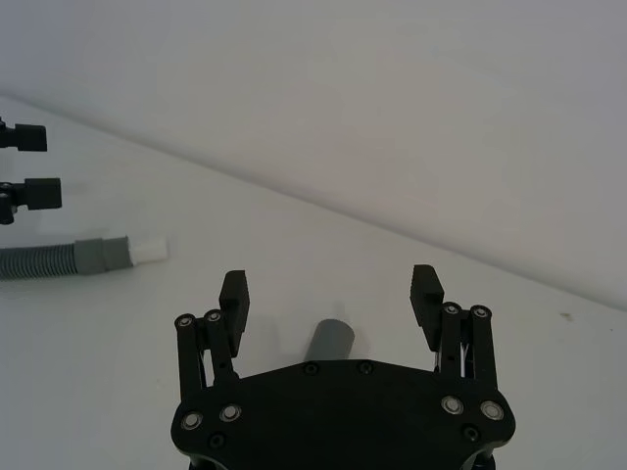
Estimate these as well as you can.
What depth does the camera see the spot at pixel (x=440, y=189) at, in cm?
34.6

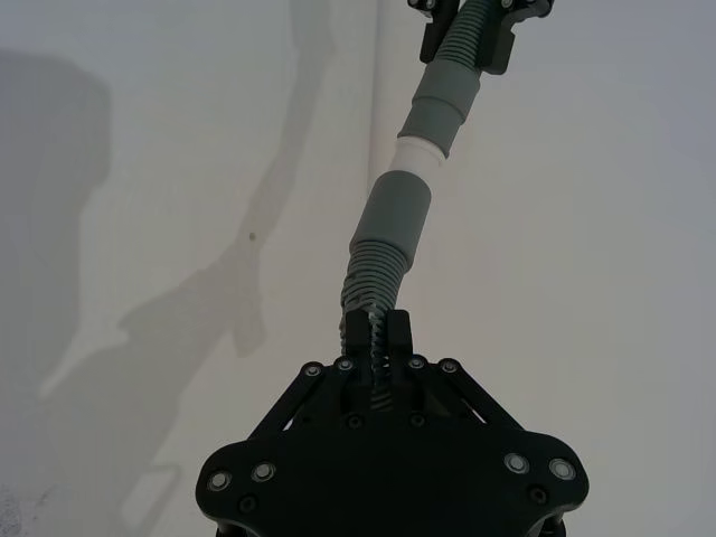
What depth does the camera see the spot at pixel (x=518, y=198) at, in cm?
40.6

